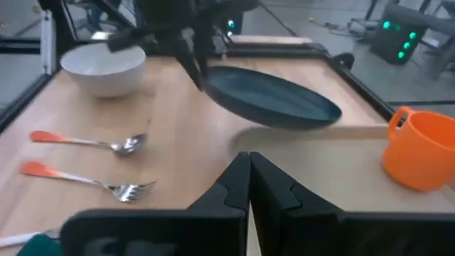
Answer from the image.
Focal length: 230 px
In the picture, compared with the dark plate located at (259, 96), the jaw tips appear lower.
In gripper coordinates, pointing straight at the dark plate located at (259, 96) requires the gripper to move down.
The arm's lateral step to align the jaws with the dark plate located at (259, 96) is 4.0 centimetres right.
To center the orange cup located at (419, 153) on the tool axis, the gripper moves 25.2 centimetres right and 8.7 centimetres down.
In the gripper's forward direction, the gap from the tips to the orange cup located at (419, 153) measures 18.3 centimetres.
